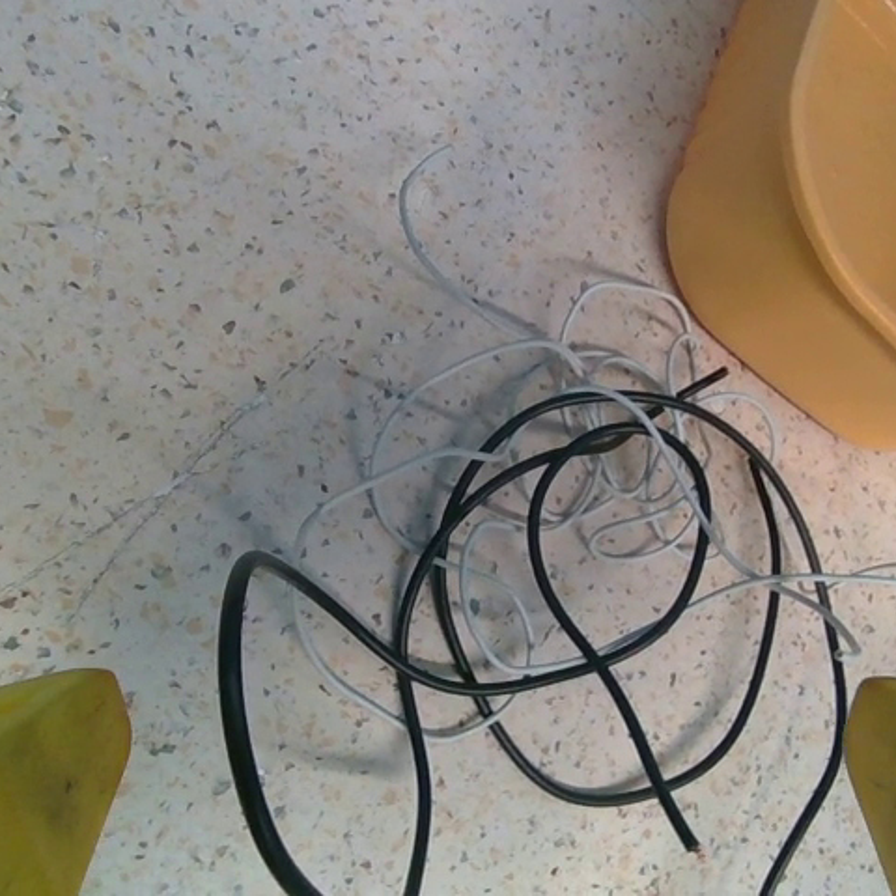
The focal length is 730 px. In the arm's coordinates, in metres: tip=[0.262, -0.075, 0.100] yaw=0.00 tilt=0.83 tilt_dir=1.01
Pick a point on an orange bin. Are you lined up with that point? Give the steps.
Orange bin: pixel (870, 206)
Spot straight below the gripper: (291, 661)
Gap right in the picture ≈ 0.236 m
Gap up in the picture ≈ 0.181 m
Picture right, in the arm's axes = (cos(yaw), sin(yaw)) = (cos(0.00), sin(0.00)) = (1.000, 0.000)
Picture up, in the arm's axes = (-sin(yaw), cos(yaw)) = (0.000, 1.000)
Move = gap right × picture right + gap up × picture up = 0.236 × (1.000, 0.000) + 0.181 × (0.000, 1.000) = (0.236, 0.181) m
Target = tip + move = (0.262, -0.075) + (0.236, 0.181) = (0.498, 0.106) m
Length of the move = √(0.236² + 0.181²) = 0.297 m
Lined up (within 0.02 m)? 0.297 ≥ 0.02, so no
